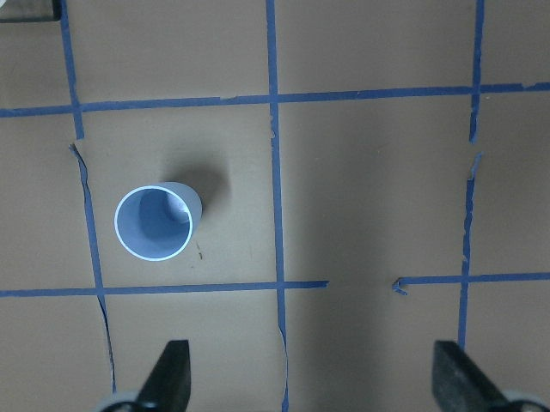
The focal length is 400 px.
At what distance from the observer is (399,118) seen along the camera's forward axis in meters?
0.48

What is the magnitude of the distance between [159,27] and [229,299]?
1.151 ft

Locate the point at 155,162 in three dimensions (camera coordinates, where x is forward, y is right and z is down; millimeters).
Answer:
(499, -152, -56)

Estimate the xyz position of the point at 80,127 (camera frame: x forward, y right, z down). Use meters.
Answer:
(0.492, -0.243, -0.099)

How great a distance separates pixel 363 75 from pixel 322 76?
4.8 cm

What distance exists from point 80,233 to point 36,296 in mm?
113

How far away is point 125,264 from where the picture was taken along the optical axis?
0.53 metres

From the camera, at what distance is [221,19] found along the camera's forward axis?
0.46 metres

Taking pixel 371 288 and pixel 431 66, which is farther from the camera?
pixel 371 288

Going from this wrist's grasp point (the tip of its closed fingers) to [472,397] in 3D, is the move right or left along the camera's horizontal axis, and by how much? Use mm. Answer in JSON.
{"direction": "right", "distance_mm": 44}

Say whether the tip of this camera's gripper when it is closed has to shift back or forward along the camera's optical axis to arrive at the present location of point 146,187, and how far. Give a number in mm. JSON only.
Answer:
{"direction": "forward", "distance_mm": 238}

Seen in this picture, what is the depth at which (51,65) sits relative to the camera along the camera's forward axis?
47.7cm

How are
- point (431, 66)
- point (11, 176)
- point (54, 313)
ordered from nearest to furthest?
point (431, 66) < point (11, 176) < point (54, 313)

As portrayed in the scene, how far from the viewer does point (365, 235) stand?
1.683 ft

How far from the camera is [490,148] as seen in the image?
489 mm

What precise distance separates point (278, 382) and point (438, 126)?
0.40m

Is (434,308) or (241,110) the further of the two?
(434,308)

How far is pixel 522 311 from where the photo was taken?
1.738ft

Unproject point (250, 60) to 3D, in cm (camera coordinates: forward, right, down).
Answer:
(47.3, -3.2, -17.5)

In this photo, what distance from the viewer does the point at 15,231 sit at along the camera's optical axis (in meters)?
0.52

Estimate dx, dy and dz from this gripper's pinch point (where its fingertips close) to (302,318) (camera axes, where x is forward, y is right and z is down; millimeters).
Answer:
(377, 22, 93)

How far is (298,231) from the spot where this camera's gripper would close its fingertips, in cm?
35.4

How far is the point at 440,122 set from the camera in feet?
1.59

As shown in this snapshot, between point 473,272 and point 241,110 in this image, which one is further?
point 473,272

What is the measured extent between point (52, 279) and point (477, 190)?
564 millimetres

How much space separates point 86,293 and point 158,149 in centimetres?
22.1

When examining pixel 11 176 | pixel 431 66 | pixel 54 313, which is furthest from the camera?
pixel 54 313
